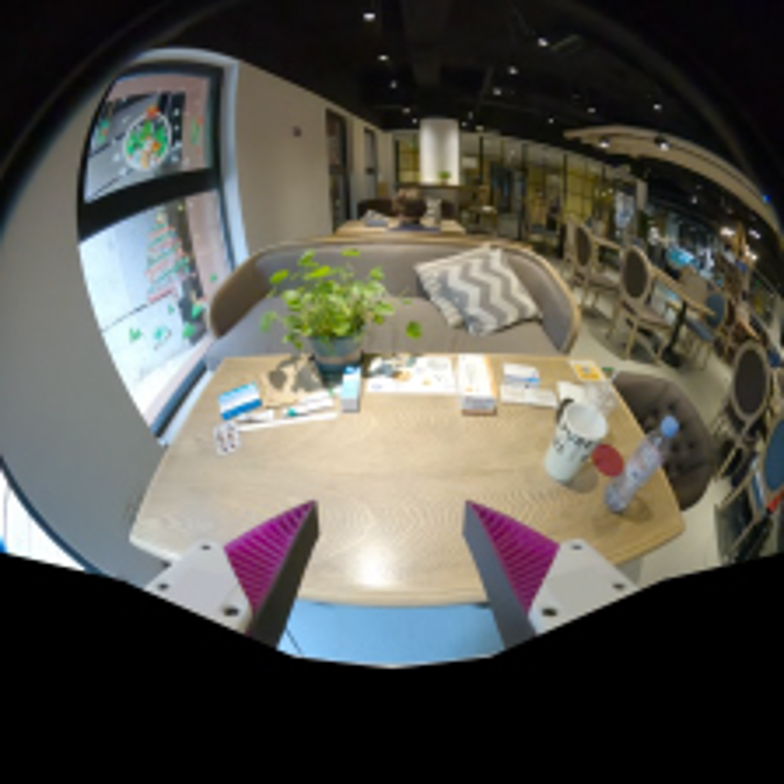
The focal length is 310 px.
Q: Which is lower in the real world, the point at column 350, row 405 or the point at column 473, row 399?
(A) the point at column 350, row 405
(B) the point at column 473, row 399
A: (A)
